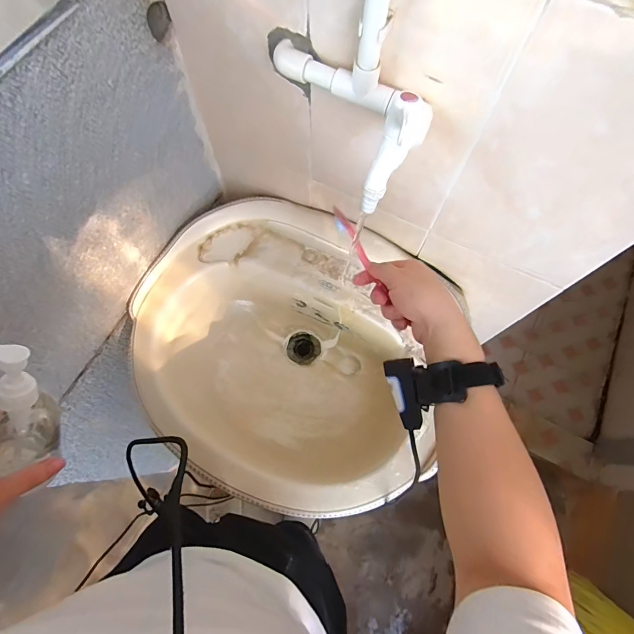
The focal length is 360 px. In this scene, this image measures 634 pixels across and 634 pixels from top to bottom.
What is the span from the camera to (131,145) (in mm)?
479

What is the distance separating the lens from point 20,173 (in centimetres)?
37.3

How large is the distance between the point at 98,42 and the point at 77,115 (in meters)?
0.08

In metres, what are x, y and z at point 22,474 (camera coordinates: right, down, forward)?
(-0.257, 0.137, 0.321)

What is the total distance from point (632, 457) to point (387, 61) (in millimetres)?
1386

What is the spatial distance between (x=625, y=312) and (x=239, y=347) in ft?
5.15

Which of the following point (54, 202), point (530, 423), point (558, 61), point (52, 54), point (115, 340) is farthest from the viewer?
point (530, 423)

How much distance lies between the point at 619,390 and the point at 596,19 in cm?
148.4

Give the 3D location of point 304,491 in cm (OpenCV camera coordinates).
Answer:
(-1.7, 24.8, 51.8)

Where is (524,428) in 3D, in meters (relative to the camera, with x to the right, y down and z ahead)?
(0.715, 0.386, 1.251)

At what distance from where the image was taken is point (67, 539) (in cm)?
116.5

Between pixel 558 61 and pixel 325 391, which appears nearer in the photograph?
pixel 558 61

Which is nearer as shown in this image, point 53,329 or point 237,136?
point 53,329

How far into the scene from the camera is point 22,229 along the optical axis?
401mm

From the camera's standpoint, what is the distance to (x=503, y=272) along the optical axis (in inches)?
20.89

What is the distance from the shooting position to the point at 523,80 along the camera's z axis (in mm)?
309

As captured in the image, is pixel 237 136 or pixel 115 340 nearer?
pixel 237 136

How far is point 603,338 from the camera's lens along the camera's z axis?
1389 mm

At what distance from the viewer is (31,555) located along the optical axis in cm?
113.0

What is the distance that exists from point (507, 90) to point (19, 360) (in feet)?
1.53

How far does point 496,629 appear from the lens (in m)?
0.23

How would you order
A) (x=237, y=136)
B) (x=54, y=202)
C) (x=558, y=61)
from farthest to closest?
1. (x=237, y=136)
2. (x=54, y=202)
3. (x=558, y=61)

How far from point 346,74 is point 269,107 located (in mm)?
160
